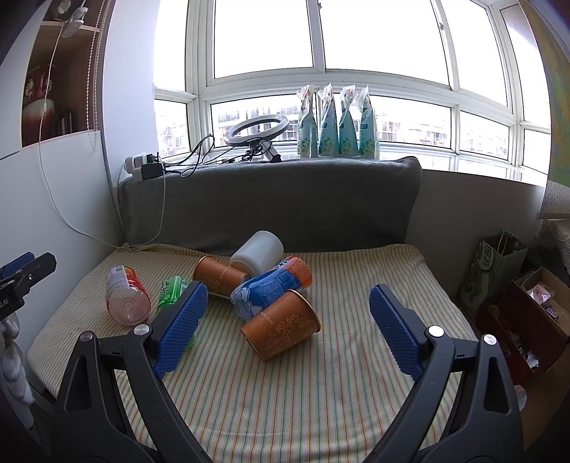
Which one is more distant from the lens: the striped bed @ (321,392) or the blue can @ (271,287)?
the blue can

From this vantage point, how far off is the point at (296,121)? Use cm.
114.0 centimeters

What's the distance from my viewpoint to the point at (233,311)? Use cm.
33.3 centimeters

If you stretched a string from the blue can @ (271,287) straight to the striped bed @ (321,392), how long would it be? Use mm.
161 millimeters

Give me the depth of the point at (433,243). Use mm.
501 millimeters

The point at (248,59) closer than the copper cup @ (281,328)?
no

